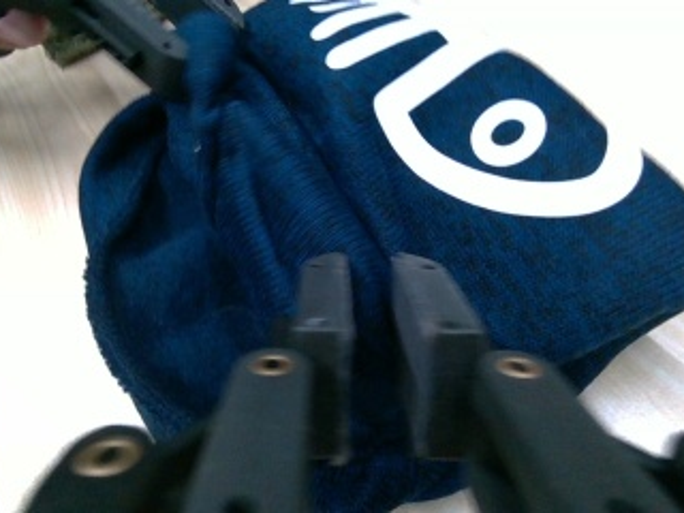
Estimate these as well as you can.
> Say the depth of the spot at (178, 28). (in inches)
7.0
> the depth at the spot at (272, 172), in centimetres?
14.8
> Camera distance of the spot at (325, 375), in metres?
0.075
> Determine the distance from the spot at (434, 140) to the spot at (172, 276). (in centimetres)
9.7
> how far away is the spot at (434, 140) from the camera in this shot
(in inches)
5.8
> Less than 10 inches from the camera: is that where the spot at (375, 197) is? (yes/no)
yes
